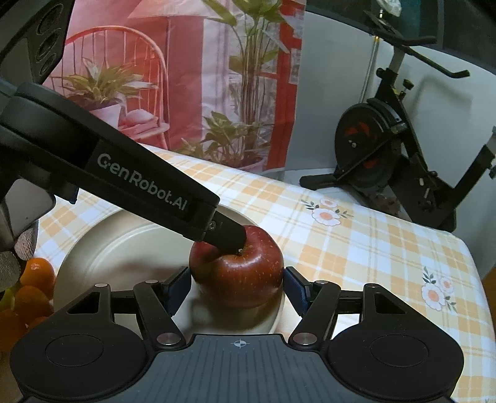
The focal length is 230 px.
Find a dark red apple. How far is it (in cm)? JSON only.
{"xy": [239, 276], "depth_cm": 12.2}
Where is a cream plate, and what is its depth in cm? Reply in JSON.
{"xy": [108, 248], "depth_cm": 20.9}
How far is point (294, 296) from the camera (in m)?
0.113
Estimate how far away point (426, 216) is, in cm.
73.8
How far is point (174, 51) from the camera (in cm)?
52.9
